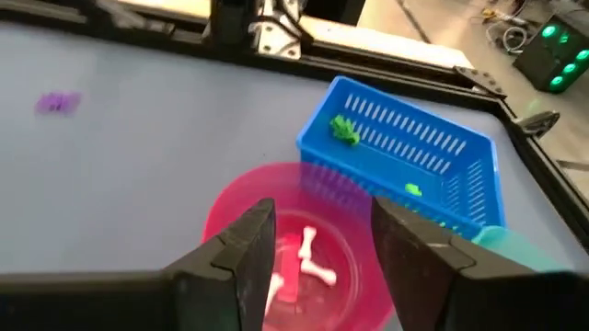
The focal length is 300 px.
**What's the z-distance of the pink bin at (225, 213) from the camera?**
18.9 cm

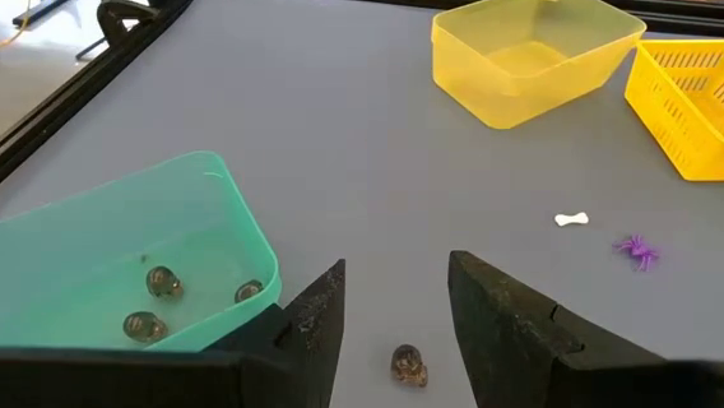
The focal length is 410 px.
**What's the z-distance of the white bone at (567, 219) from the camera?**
33.0 cm

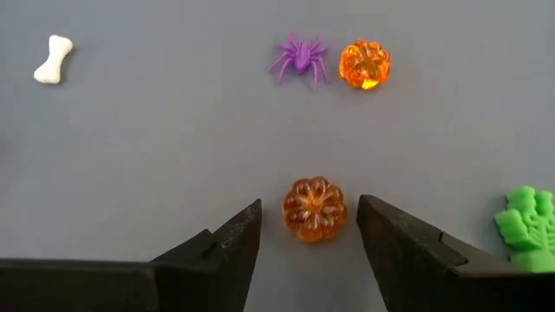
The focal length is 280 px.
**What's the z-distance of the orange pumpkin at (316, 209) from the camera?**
10.3 cm

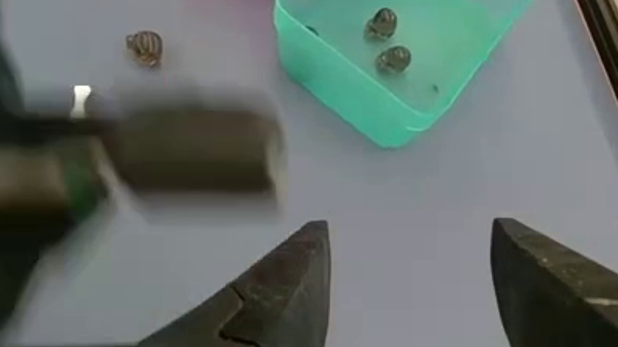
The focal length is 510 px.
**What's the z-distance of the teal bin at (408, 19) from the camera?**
39.4 cm

